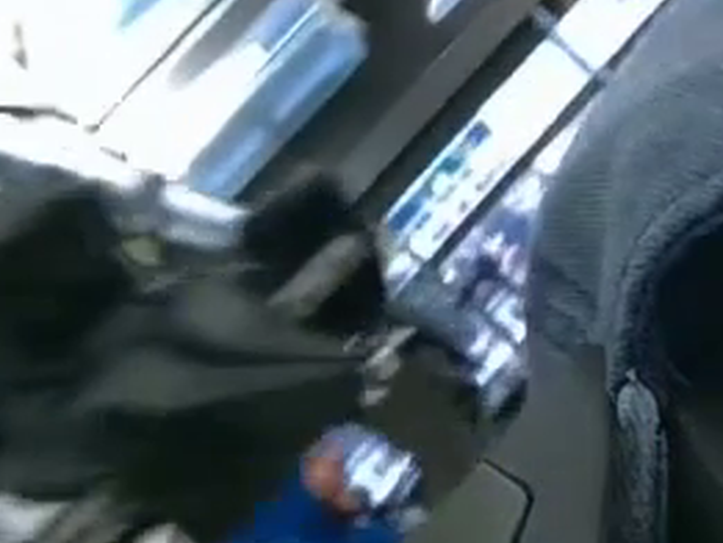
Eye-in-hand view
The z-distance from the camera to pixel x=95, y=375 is 30.0cm.
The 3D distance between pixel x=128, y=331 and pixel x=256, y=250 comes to 4.8cm.
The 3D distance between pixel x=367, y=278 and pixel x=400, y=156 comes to 376.9cm.
